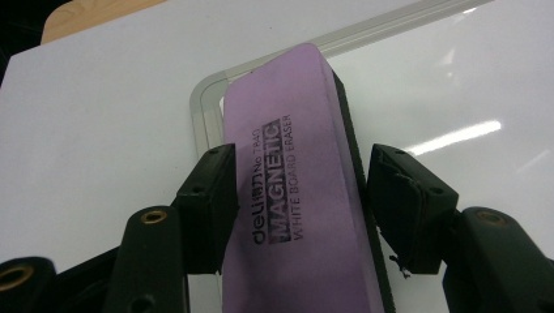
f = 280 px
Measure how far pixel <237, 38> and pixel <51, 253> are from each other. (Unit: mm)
173 millimeters
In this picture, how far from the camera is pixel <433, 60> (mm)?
150 millimeters
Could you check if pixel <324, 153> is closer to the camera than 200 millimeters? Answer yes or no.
Yes
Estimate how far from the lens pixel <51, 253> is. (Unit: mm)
155 millimeters
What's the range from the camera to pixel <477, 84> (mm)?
139 millimeters
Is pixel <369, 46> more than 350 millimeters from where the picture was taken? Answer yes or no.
No
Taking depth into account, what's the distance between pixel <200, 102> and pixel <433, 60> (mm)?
131 millimeters
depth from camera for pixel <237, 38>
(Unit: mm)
199 millimeters
